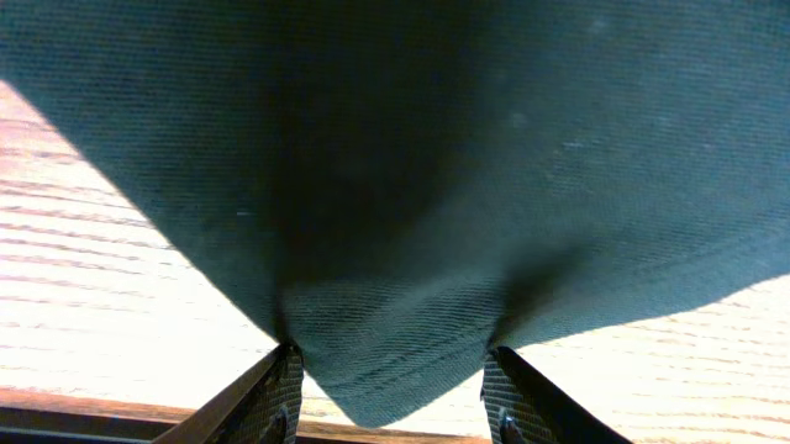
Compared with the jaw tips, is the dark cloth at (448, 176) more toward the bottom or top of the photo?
Top
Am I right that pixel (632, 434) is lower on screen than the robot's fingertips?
Yes
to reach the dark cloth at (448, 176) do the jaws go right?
Yes
